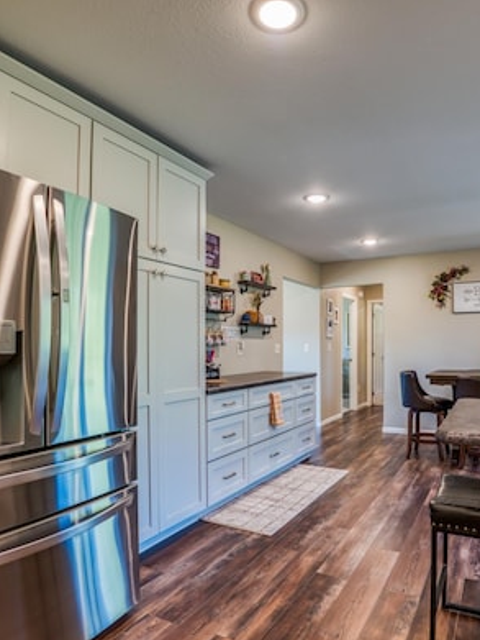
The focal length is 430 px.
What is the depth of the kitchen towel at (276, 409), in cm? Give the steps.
Edge pixels: (275, 391), (276, 427)
Actual size ≈ 31.1 cm
Size in pixels = √((276 − 275)² + (427 − 391)²) = 36 px
Distance = focal length × actual size ÷ size in pixels = 430 × 31.1 ÷ 36 = 371.5 cm
